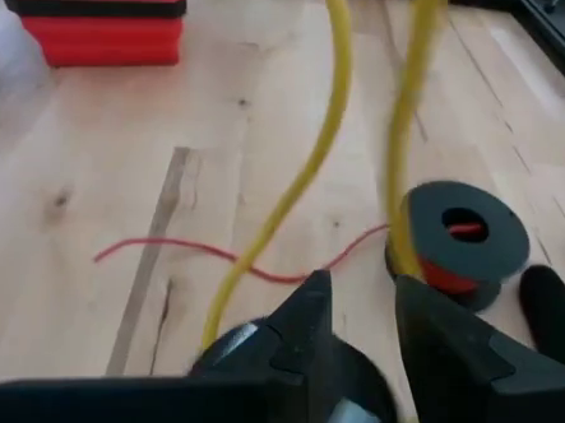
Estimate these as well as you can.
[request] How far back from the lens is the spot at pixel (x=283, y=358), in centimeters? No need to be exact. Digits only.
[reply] 6
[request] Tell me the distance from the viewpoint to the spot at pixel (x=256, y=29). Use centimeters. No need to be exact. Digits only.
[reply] 41
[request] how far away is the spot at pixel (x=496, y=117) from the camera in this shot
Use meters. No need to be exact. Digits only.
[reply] 0.34
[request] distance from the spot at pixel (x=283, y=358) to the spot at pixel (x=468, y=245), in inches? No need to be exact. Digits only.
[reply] 6
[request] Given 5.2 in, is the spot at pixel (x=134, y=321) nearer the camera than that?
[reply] Nope
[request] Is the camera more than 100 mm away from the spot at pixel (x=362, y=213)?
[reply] Yep
